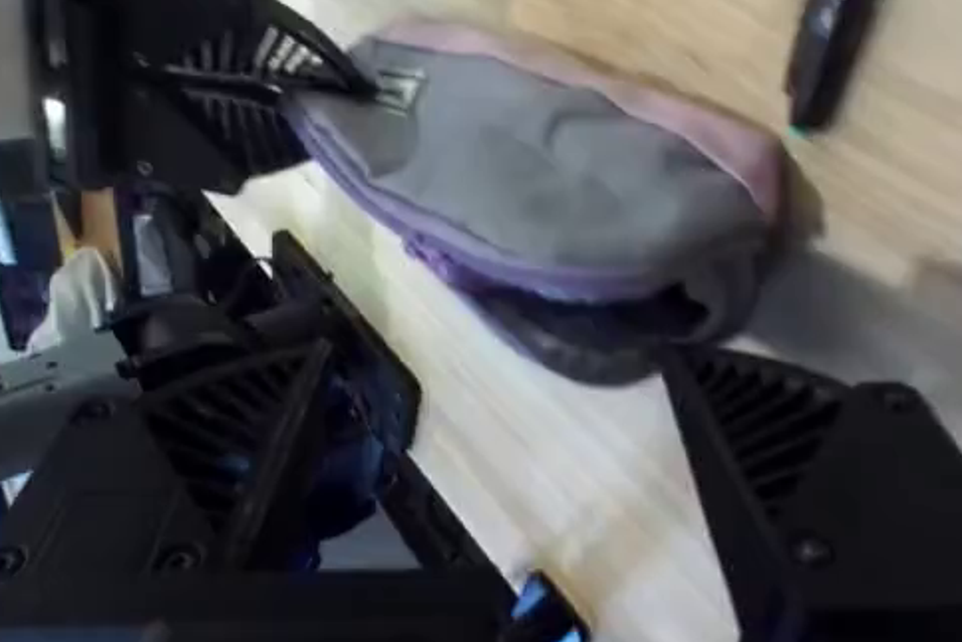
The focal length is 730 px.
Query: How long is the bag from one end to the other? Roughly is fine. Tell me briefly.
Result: Roughly 19 cm at its longest.
